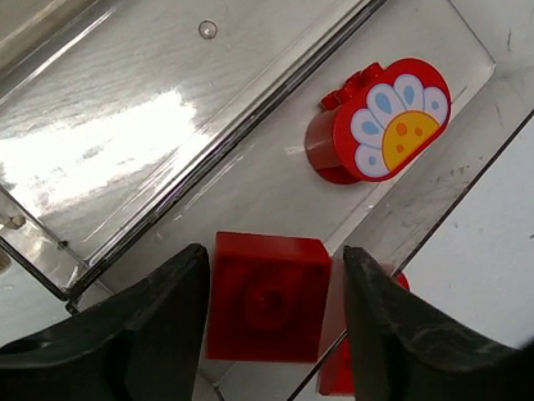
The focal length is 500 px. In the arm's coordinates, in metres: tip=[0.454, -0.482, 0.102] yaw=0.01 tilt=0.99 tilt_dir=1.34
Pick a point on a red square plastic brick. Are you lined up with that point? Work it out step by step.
Red square plastic brick: at (269, 279)
Spot straight below the gripper: (274, 257)
Gap right in the picture: about -0.005 m
Gap up in the picture: about -0.006 m
Picture right, in the arm's axes = (cos(yaw), sin(yaw)) = (cos(0.01), sin(0.01)) = (1.000, 0.010)
Picture up, in the arm's axes = (-sin(yaw), cos(yaw)) = (-0.010, 1.000)
Move = gap right * picture right + gap up * picture up = -0.005 * (1.000, 0.010) + (-0.006) * (-0.010, 1.000) = (-0.005, -0.006) m
Target = tip + move = (0.454, -0.482) + (-0.005, -0.006) = (0.449, -0.488) m
Length of the move = sqrt((-0.005)^2 + (-0.006)^2) = 0.008 m
Lined up (within 0.02 m)? 0.008 < 0.02, so yes
